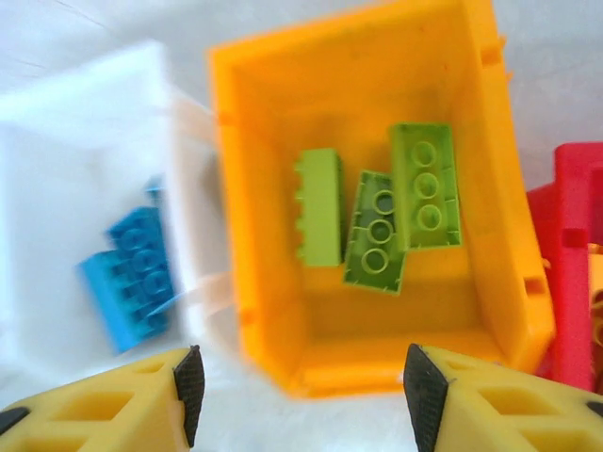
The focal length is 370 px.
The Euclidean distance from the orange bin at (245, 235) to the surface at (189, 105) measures 8.1 centimetres.
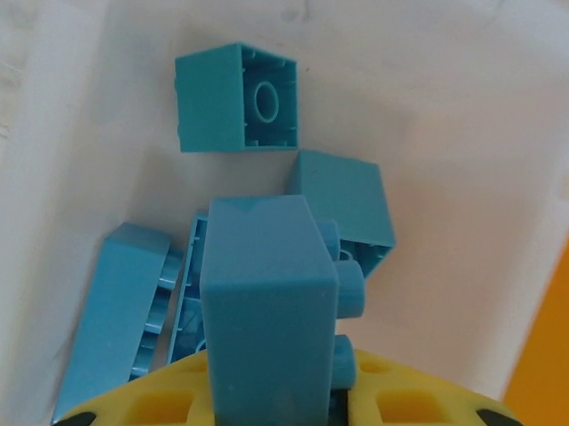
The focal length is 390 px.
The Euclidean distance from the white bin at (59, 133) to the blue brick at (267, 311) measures 12.2 centimetres.
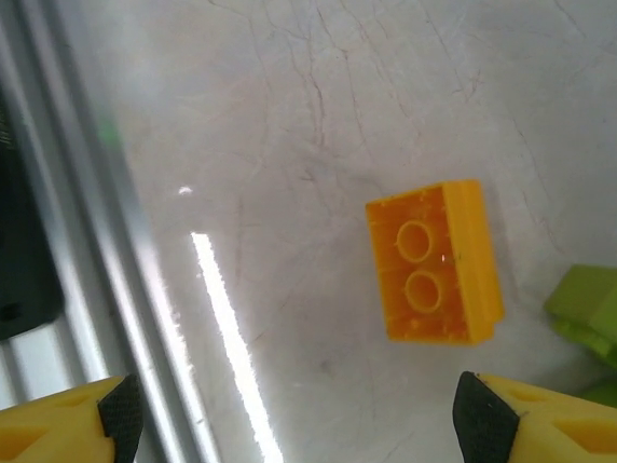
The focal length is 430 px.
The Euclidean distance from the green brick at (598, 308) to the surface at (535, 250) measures 3.4 centimetres.
